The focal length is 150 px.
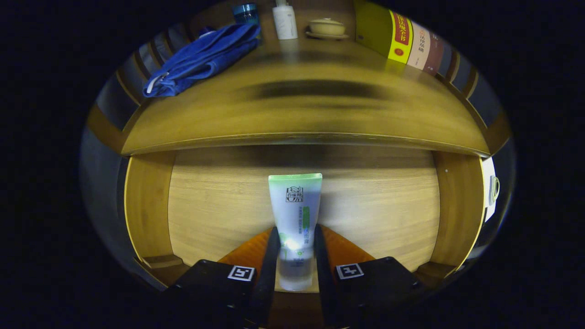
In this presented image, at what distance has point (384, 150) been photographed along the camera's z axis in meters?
0.176

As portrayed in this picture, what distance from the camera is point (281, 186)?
10.7 cm
